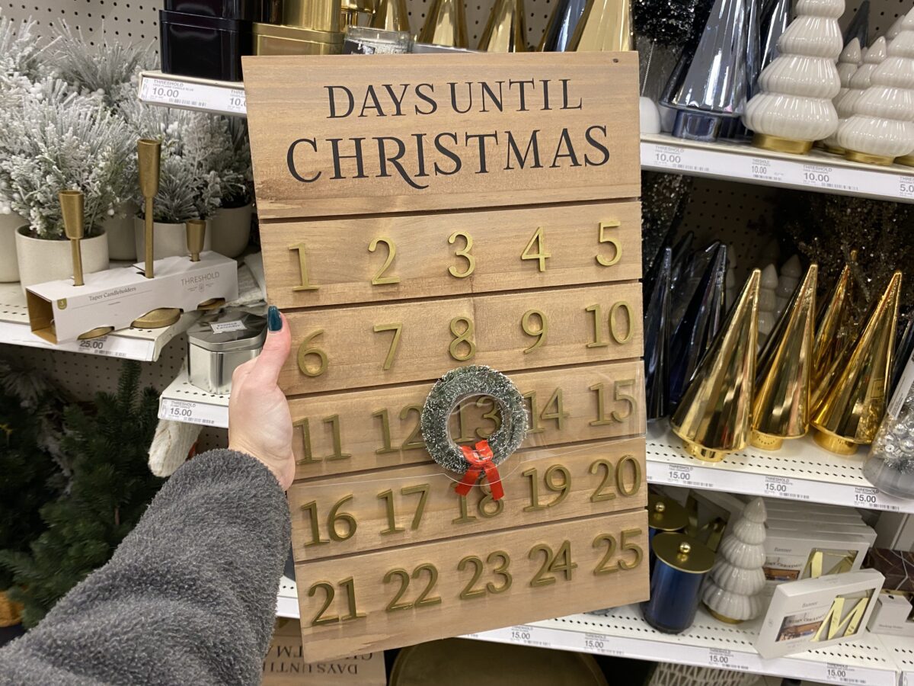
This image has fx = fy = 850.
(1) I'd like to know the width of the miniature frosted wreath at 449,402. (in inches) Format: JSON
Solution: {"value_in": 3.6}
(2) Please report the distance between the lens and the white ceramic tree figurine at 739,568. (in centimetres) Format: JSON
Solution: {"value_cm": 113.8}
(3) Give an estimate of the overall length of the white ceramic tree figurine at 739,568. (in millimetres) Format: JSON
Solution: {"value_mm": 170}
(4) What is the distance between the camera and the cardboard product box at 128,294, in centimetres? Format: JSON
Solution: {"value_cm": 98.0}
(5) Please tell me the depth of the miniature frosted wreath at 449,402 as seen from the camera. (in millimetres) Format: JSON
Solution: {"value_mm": 733}
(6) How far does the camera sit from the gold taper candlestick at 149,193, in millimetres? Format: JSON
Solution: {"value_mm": 959}
